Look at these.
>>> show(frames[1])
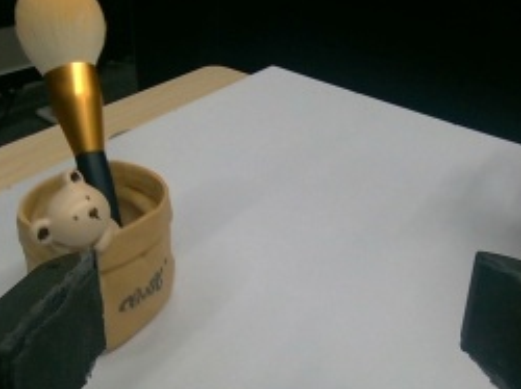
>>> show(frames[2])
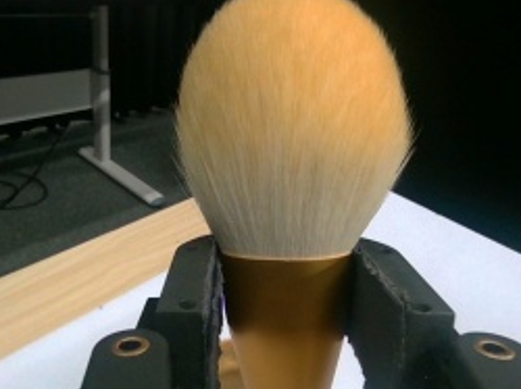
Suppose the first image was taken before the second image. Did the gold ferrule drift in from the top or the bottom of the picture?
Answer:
The top
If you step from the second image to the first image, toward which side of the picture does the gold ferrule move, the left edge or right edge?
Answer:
Left edge
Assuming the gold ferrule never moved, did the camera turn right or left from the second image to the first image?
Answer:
Right
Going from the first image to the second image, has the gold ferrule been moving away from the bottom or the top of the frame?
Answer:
The top
